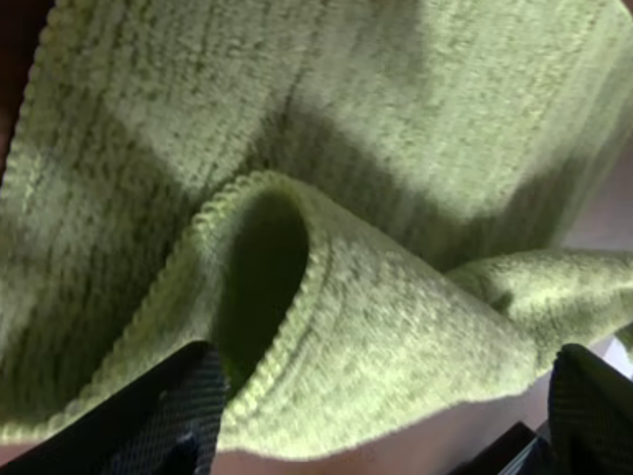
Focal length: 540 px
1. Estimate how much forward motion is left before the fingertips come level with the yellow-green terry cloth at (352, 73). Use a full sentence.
Along the gripper's pointing direction, the yellow-green terry cloth at (352, 73) lies ahead of the fingertips by 2.4 inches.
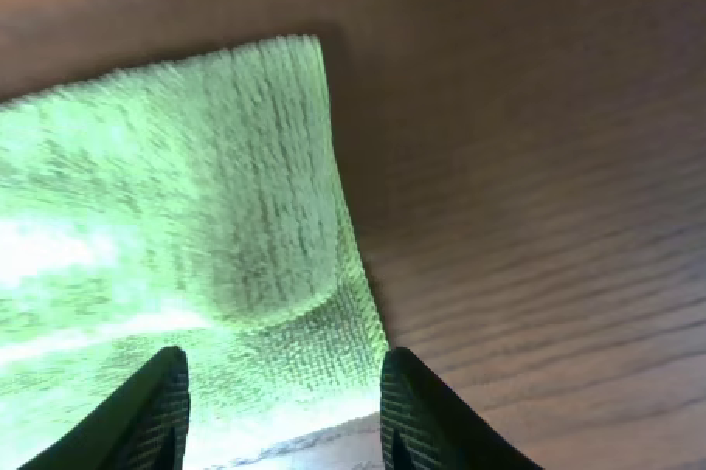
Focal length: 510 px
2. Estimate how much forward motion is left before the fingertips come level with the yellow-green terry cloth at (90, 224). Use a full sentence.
Along the gripper's pointing direction, the yellow-green terry cloth at (90, 224) lies ahead of the fingertips by 2.3 inches.
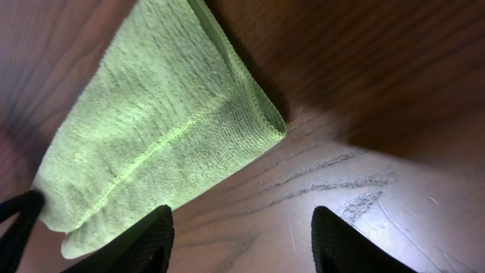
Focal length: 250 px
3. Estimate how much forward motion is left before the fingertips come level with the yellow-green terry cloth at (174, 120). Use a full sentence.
Along the gripper's pointing direction, the yellow-green terry cloth at (174, 120) lies ahead of the fingertips by 2.8 inches.
